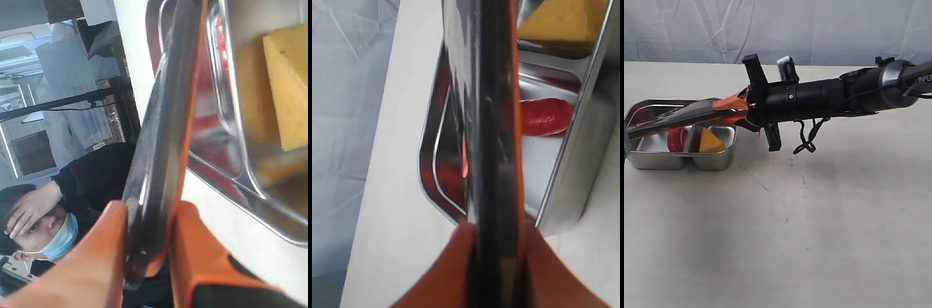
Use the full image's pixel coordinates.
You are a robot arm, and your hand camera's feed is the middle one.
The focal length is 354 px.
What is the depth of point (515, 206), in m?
0.080
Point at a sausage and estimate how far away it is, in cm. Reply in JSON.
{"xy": [546, 118], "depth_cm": 25.6}
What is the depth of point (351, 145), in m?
0.604
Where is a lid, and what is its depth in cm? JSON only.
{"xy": [494, 108], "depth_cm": 7.5}
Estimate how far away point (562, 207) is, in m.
0.222
